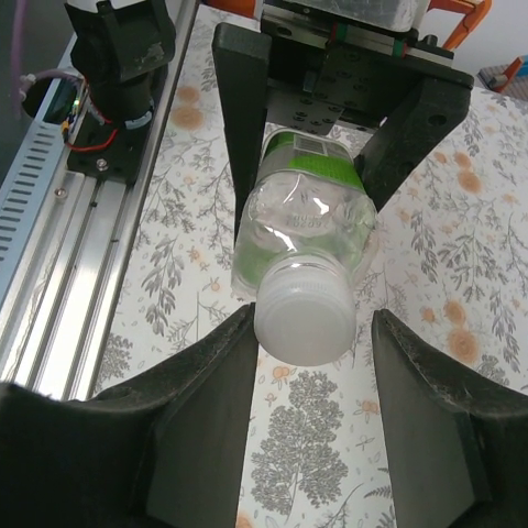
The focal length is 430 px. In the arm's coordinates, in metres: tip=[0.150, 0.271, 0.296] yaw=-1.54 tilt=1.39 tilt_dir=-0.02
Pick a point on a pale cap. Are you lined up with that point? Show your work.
Pale cap: pixel (305, 319)
Where the gripper would land if lowered straight down: (314, 317)
Offset right in the picture ≈ -0.008 m
Offset up in the picture ≈ -0.007 m
Picture right, in the arm's axes = (cos(yaw), sin(yaw)) = (cos(-1.54), sin(-1.54)) = (0.031, -1.000)
Picture up, in the arm's axes = (-sin(yaw), cos(yaw)) = (1.000, 0.031)
Move = offset right × picture right + offset up × picture up = -0.008 × (0.031, -1.000) + (-0.007) × (1.000, 0.031) = (-0.007, 0.008) m
Goal = tip + move = (0.150, 0.271) + (-0.007, 0.008) = (0.143, 0.279) m
Length of the move = √((-0.007)² + 0.008²) = 0.011 m
Lined up (within 0.02 m)? 0.011 < 0.02, so yes
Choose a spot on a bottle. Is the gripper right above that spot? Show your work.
Bottle: pixel (301, 215)
Where the gripper would land if lowered straight down: (314, 317)
Offset right in the picture ≈ -0.008 m
Offset up in the picture ≈ 0.037 m
Picture right, in the arm's axes = (cos(yaw), sin(yaw)) = (cos(-1.54), sin(-1.54)) = (0.031, -1.000)
Picture up, in the arm's axes = (-sin(yaw), cos(yaw)) = (1.000, 0.031)
Move = offset right × picture right + offset up × picture up = -0.008 × (0.031, -1.000) + 0.037 × (1.000, 0.031) = (0.037, 0.009) m
Goal = tip + move = (0.150, 0.271) + (0.037, 0.009) = (0.187, 0.280) m
Length of the move = √(0.037² + 0.009²) = 0.038 m
Lined up (within 0.02 m)? 0.038 ≥ 0.02, so no
